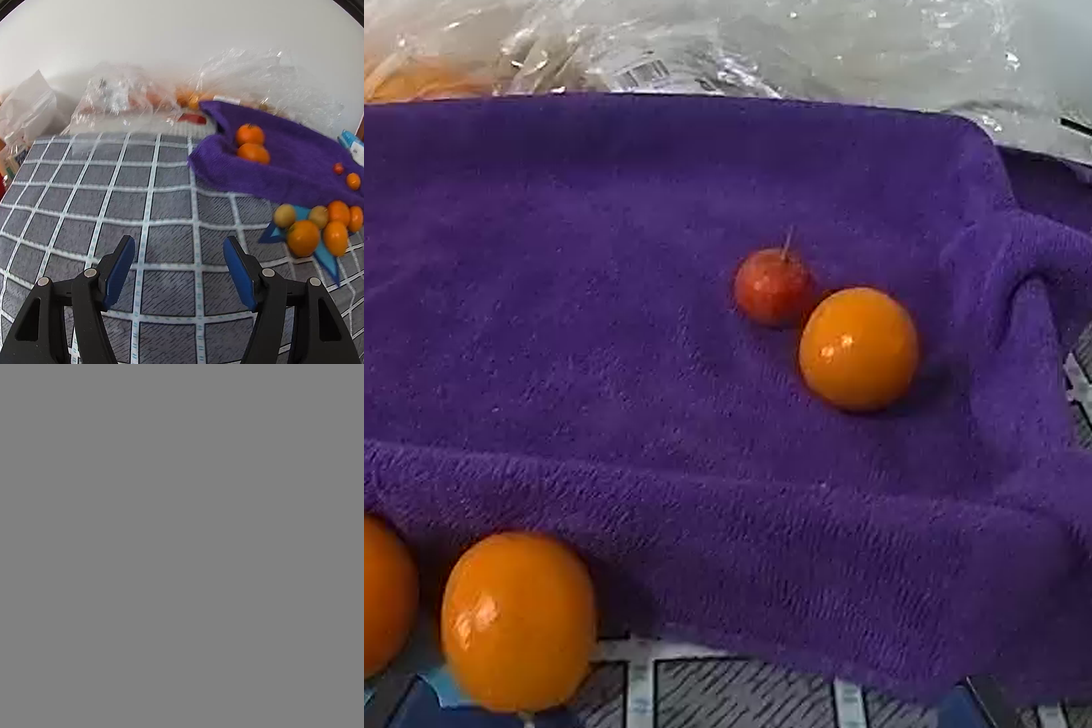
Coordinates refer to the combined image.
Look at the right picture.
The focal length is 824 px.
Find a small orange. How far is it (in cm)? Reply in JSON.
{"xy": [859, 348], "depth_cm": 19.9}
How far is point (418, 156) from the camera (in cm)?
31.3
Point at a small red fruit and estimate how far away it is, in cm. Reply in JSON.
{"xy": [773, 285], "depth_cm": 23.1}
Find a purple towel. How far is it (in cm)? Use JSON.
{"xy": [541, 309], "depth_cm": 25.0}
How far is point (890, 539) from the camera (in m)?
0.147
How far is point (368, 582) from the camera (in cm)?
15.6
